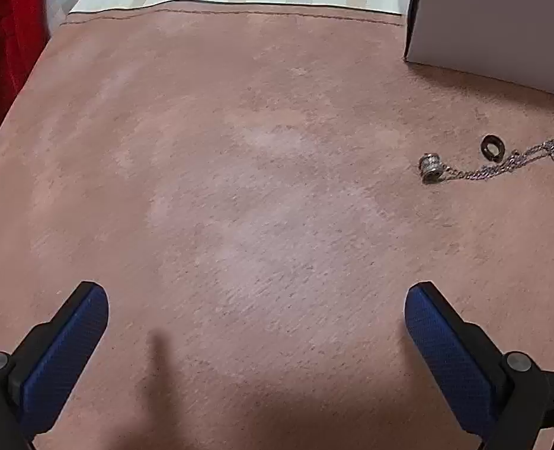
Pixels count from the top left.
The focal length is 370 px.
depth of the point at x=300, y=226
roughly 15.7 centimeters

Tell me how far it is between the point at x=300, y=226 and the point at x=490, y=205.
roughly 9.2 centimeters

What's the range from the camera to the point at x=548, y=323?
roughly 13.0 centimeters

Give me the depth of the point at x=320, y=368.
roughly 13.8 centimeters

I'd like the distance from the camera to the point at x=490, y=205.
roughly 15.1 centimeters

